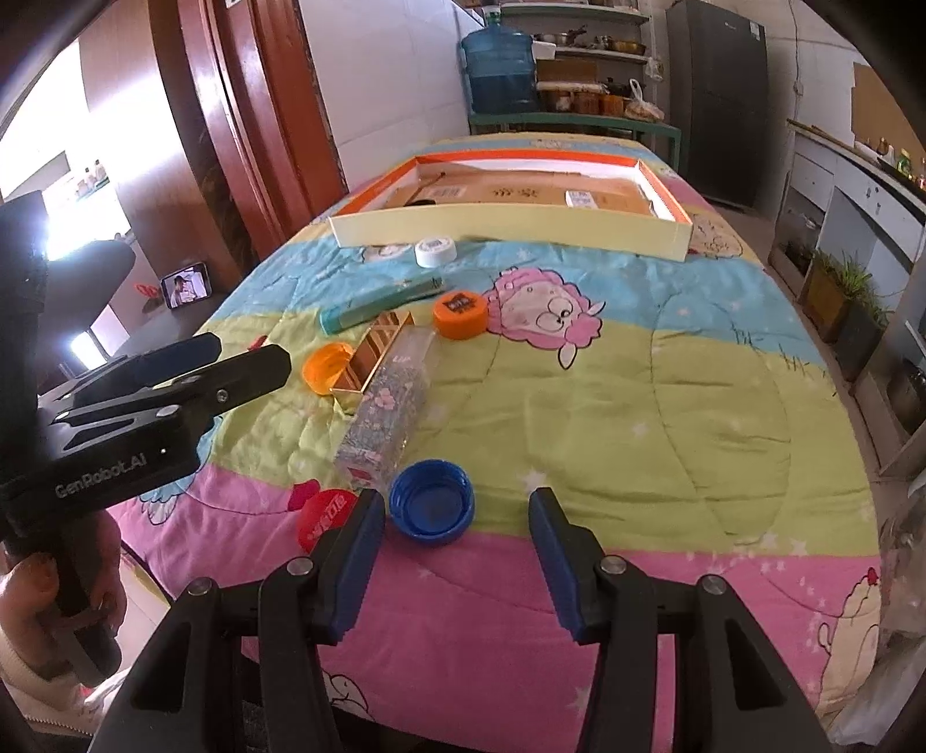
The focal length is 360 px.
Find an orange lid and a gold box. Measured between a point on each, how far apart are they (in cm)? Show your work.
Orange lid: pixel (461, 313), depth: about 18.3 cm
Gold box: pixel (373, 357), depth: about 16.9 cm
Difference across the image: about 5.0 cm
Depth difference = 18.3 - 16.9 = 1.4 cm
Total distance = sqrt(difference across the image^2 + depth difference^2) = sqrt(5.0^2 + 1.4^2) = 5.2 cm
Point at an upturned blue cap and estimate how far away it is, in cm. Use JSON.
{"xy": [431, 501], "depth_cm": 12.9}
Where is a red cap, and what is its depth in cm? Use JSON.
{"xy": [324, 515], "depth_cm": 12.1}
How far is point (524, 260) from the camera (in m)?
0.233
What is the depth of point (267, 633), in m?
0.051
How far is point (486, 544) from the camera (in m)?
0.120
